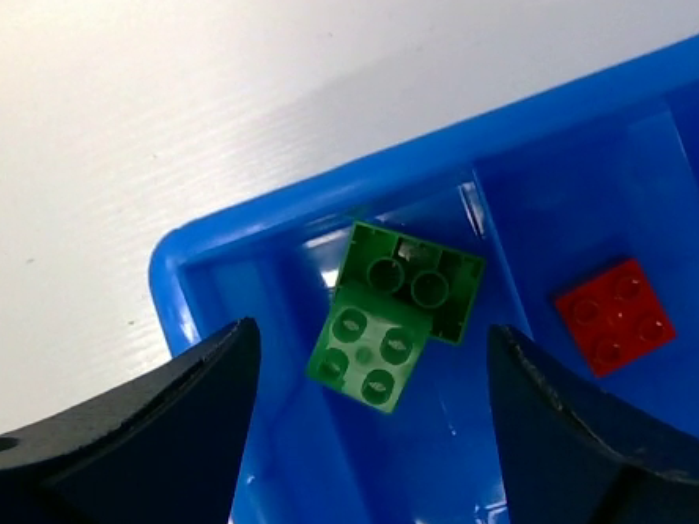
**In the real world, how wide is the single red lego at 613,315? I need it in mm.**
About 32 mm

**How distant is the single red lego at 613,315 from the green lego at 383,326? I need it in mm.**
About 79 mm

